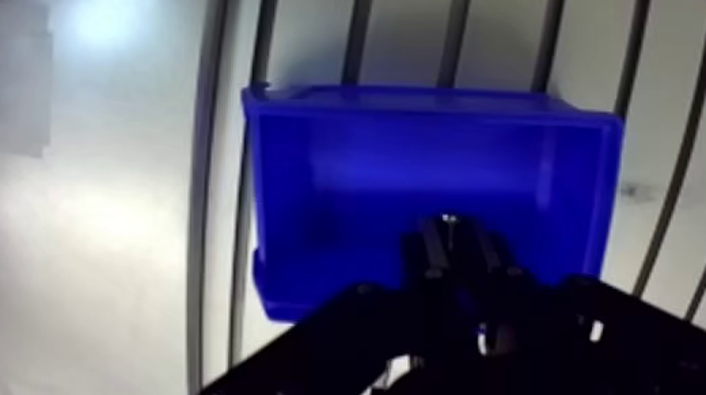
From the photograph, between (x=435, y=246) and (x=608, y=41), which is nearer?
(x=435, y=246)

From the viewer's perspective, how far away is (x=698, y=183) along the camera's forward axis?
0.868 feet

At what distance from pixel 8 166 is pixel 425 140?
27.6 centimetres

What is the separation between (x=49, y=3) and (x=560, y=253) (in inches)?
12.79

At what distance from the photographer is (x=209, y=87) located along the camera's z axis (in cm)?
27.6

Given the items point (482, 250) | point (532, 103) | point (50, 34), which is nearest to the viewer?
point (482, 250)

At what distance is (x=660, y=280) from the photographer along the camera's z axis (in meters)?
0.287

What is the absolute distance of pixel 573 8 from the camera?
0.245 m

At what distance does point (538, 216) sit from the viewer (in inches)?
11.06

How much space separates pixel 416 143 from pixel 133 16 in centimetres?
17.3

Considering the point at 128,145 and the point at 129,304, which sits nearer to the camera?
the point at 128,145

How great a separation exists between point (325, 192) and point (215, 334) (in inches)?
5.16

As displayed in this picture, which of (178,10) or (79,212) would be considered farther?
(79,212)

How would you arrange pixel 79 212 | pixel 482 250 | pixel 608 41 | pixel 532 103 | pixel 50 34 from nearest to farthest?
pixel 482 250
pixel 532 103
pixel 608 41
pixel 50 34
pixel 79 212

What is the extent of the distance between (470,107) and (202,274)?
20.3 centimetres

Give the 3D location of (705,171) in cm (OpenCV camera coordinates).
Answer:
(21.2, -1.4, 26.2)

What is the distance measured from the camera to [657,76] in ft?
0.819

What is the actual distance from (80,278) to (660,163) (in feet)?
1.241

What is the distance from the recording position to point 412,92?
25.7 cm

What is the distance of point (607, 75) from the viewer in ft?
0.829

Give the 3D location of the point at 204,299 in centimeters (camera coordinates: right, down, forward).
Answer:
(-9.7, 6.7, 32.6)

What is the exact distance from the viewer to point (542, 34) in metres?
0.254

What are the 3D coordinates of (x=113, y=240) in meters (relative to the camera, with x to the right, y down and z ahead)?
(-0.153, 0.028, 0.307)
